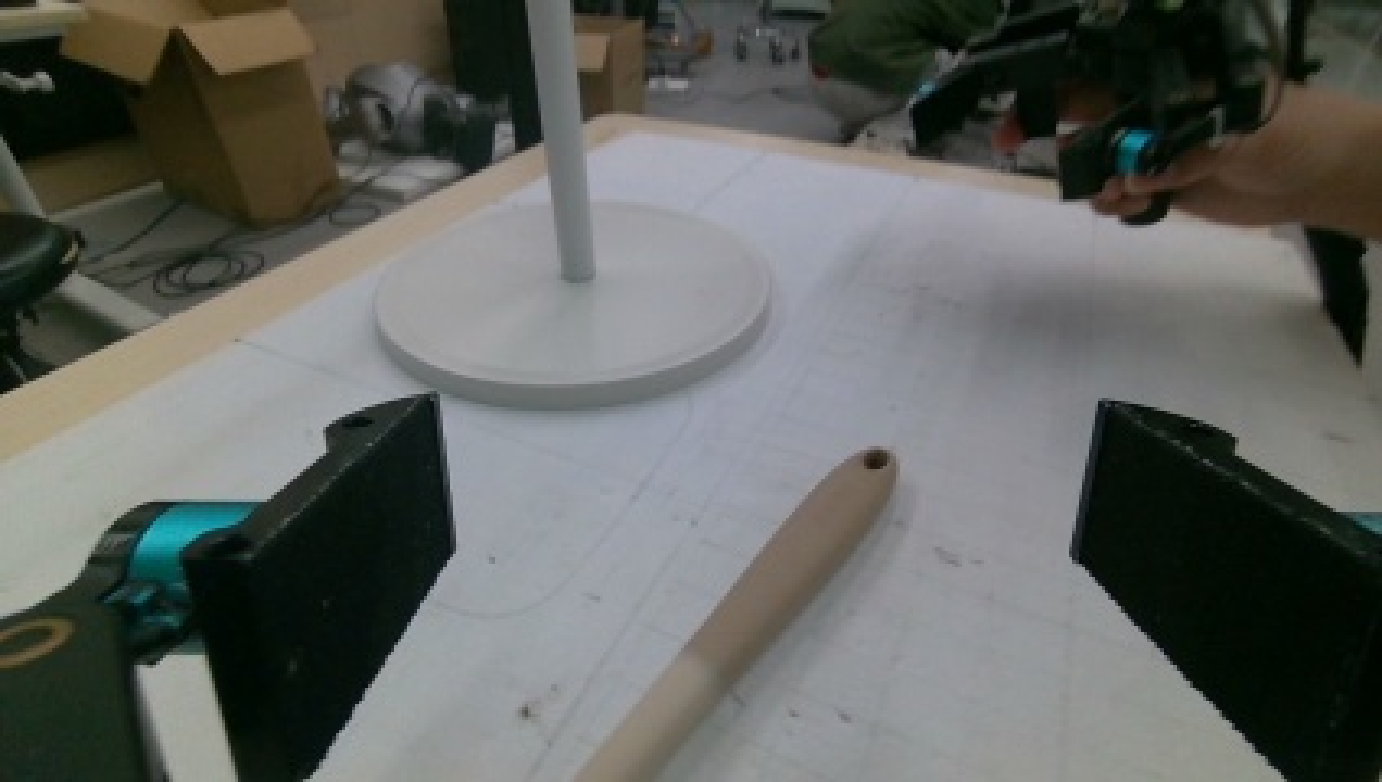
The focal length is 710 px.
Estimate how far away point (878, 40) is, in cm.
183.0
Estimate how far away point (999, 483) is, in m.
0.28
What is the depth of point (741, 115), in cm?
281.6
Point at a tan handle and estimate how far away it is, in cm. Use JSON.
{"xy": [767, 601], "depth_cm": 21.3}
